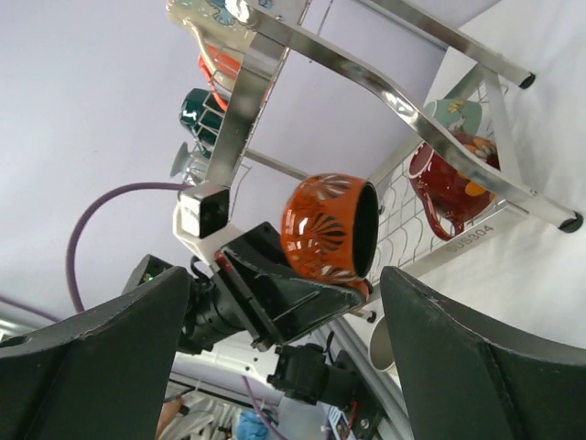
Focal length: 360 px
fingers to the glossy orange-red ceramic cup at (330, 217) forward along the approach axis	7.5cm.
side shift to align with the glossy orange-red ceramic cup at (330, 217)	Right by 2.9cm.
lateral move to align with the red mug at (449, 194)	Right by 19.1cm.
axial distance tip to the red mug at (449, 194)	22.0cm.
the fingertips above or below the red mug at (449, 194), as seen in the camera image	Below.
